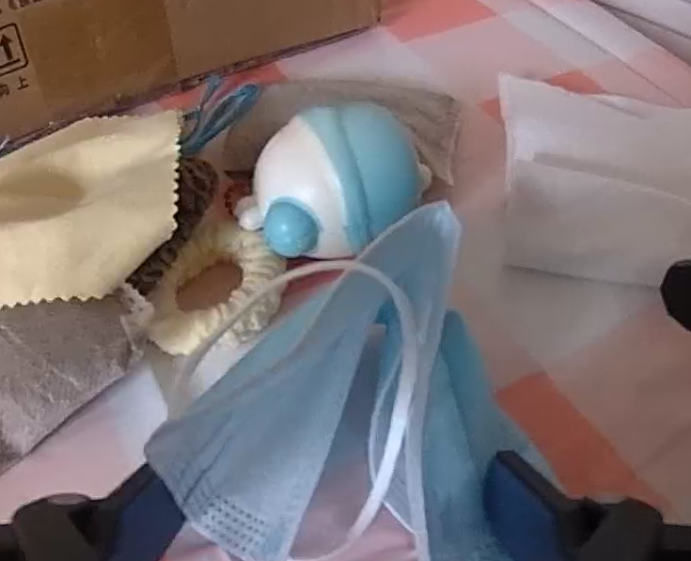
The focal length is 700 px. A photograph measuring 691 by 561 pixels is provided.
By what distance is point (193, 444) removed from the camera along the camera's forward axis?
0.426ft

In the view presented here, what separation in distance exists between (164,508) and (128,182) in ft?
0.316

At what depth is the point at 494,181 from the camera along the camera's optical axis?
240 millimetres

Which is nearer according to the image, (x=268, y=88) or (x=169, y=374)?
(x=169, y=374)

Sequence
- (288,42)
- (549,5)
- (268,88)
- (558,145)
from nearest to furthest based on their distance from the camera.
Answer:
(558,145) → (268,88) → (288,42) → (549,5)

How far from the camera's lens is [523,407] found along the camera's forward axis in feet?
0.583

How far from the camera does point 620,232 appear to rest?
197mm

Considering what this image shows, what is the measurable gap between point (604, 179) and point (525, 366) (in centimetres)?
6.5

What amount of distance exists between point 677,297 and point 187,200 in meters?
0.129

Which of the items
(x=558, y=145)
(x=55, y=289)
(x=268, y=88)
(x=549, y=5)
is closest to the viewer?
(x=55, y=289)

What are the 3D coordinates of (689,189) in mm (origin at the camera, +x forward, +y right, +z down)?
(212, 114, -31)

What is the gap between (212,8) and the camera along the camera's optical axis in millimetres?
262

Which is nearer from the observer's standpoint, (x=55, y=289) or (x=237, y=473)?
(x=237, y=473)

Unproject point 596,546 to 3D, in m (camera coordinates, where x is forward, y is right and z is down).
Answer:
(0.082, 0.033, 0.034)

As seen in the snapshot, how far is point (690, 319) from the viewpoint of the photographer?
158mm

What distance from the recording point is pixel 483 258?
216 mm

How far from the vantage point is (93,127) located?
0.249 metres

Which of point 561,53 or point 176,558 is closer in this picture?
point 176,558

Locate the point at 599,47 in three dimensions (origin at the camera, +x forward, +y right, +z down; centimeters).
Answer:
(30.7, 12.1, -11.2)

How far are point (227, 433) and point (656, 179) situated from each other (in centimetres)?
16.3

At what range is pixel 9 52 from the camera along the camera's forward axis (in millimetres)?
230

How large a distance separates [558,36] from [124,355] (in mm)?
252
